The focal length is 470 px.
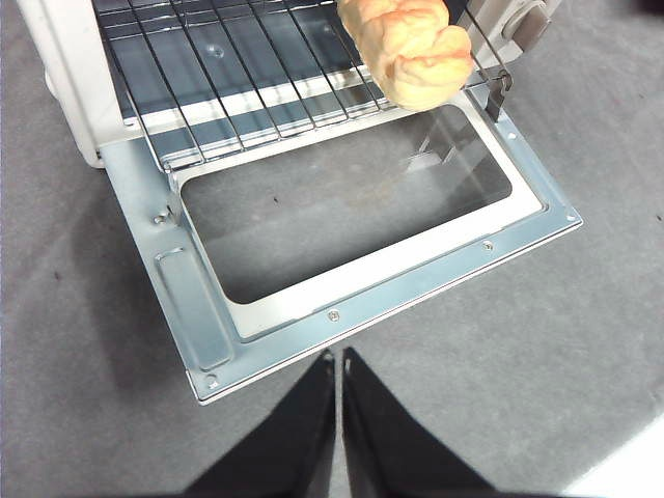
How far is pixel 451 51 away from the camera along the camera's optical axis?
0.28 metres

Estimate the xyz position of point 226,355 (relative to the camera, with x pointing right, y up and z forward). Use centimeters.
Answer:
(-5.9, -5.5, 24.7)

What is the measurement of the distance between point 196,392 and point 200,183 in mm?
159

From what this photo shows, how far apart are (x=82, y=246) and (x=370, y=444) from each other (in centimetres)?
27.9

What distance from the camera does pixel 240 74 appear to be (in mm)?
361

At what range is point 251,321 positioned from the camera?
0.26 m

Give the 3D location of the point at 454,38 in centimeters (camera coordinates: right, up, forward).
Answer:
(6.7, 12.3, 27.7)

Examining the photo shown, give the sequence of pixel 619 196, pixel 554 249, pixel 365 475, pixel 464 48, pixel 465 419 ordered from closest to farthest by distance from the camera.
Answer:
pixel 365 475 → pixel 464 48 → pixel 465 419 → pixel 554 249 → pixel 619 196

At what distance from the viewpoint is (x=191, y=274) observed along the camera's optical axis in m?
0.26

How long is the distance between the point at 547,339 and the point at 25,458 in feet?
1.11

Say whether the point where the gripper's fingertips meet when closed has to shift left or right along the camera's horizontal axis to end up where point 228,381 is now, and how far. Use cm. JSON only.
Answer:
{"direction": "left", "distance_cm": 5.6}

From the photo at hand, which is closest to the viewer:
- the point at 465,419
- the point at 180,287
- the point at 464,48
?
the point at 180,287

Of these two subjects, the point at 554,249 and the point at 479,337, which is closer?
the point at 479,337

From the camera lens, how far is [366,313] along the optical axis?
0.28m

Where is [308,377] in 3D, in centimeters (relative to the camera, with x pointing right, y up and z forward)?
(-0.7, -2.7, 10.0)

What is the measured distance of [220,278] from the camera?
0.31 meters

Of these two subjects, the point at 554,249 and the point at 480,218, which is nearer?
the point at 480,218

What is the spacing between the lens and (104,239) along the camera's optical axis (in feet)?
0.99

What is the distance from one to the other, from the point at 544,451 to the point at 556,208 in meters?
0.17

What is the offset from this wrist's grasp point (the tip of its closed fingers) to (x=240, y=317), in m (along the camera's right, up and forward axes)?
(-0.055, -0.011, 0.128)

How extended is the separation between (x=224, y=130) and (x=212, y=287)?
11.0cm

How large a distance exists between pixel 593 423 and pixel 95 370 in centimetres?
32.7

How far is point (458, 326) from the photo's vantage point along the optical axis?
0.34 m

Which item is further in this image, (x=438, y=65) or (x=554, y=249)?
(x=554, y=249)

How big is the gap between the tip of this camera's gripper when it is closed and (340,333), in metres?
0.14

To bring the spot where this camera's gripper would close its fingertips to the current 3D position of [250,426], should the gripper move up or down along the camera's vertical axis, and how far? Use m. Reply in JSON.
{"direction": "down", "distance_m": 0.077}

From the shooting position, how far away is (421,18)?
273 millimetres
